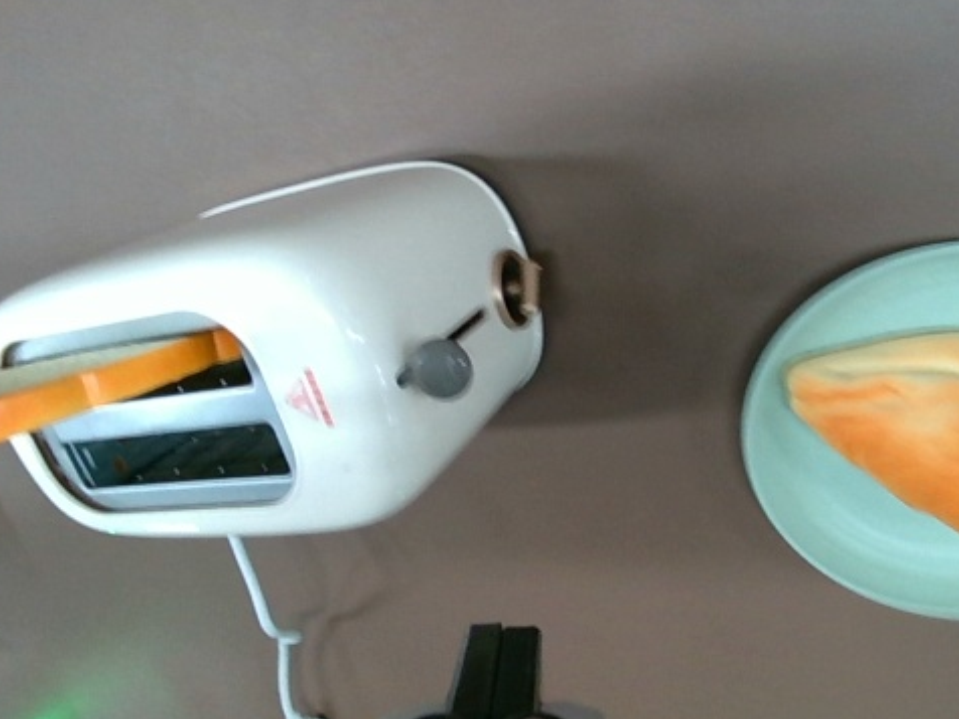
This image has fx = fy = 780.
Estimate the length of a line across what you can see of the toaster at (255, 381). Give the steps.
Real size ≈ 26.2 cm
Edge pixels: (30, 475), (534, 265)
Size in the image = √((534 - 30)² + (475 - 265)²) = 546 px
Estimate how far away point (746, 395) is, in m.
0.411
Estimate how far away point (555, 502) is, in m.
0.482
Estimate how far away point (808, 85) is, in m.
0.339
